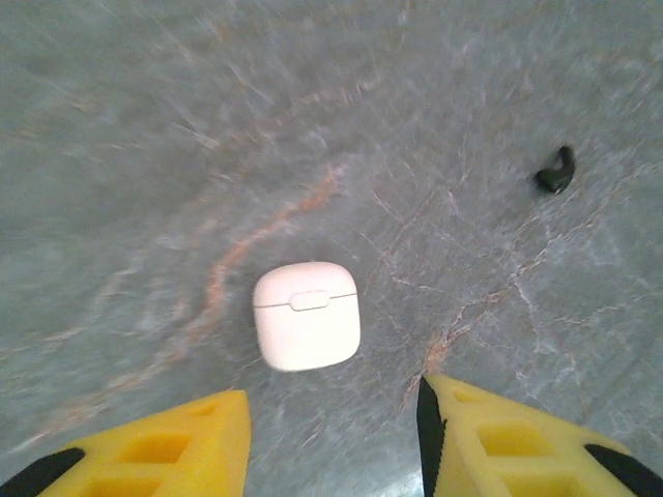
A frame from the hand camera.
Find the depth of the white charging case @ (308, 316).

17.0 cm

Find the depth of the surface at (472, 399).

7.7 cm

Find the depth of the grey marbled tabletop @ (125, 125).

17.7 cm

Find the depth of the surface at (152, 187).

17.8 cm

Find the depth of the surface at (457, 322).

21.0 cm

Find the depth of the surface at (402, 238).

20.6 cm

